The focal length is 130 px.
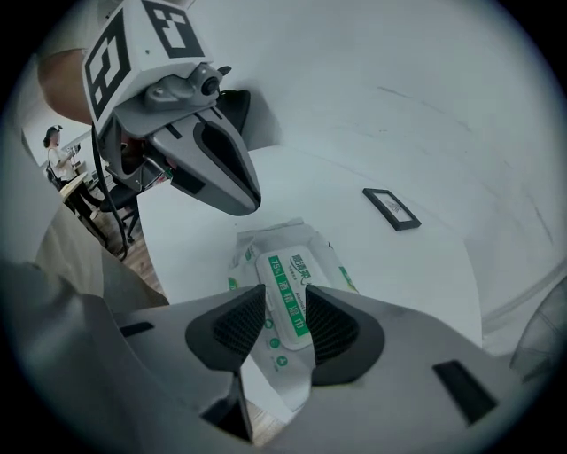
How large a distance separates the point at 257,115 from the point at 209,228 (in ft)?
2.249

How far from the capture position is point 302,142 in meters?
0.537

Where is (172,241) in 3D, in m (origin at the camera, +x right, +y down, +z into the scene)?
(-0.197, 0.032, 0.191)

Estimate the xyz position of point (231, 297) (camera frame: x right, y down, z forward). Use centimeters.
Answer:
(-3.6, 5.0, 7.9)

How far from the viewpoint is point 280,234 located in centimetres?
17.5

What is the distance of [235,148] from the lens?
0.382 feet

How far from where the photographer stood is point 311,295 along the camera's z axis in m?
0.099

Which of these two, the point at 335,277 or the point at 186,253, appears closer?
the point at 335,277

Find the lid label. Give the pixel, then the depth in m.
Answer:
[287,275], 0.131 m

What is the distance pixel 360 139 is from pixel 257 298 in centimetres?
54.0

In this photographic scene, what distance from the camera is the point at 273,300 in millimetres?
114

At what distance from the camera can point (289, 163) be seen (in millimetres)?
446

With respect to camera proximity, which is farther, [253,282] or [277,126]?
[277,126]

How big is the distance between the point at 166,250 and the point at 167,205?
0.462ft

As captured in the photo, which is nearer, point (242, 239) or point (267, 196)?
point (242, 239)

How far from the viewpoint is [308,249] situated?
0.157 m

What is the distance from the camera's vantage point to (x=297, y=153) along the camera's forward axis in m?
0.530

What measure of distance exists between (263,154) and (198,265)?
469 mm
